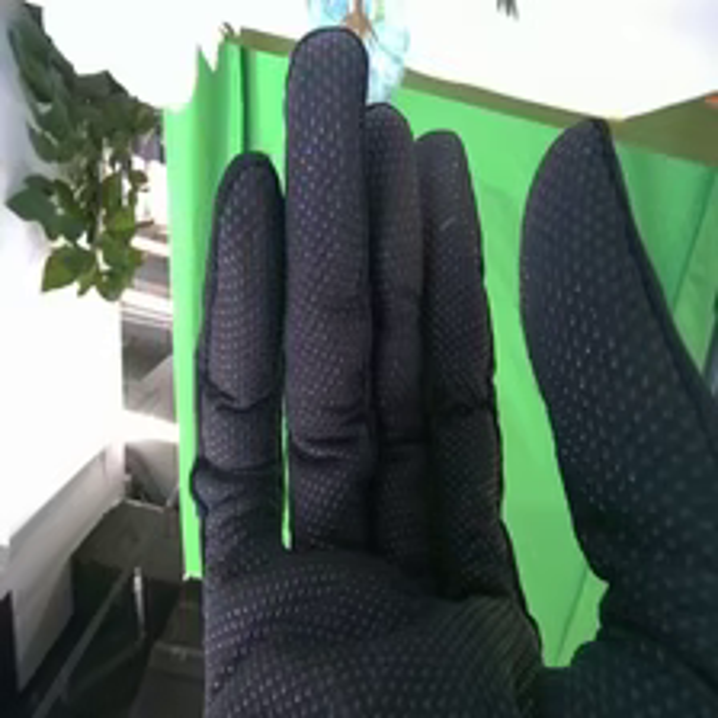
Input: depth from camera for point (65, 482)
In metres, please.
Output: 2.769 metres
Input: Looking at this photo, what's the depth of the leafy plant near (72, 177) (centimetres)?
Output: 240.8 centimetres
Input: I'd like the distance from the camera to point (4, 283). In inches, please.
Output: 87.1 inches
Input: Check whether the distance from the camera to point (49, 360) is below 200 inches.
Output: yes
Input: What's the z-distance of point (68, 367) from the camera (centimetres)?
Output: 273.3 centimetres
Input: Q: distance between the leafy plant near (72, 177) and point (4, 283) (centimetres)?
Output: 52.9 centimetres
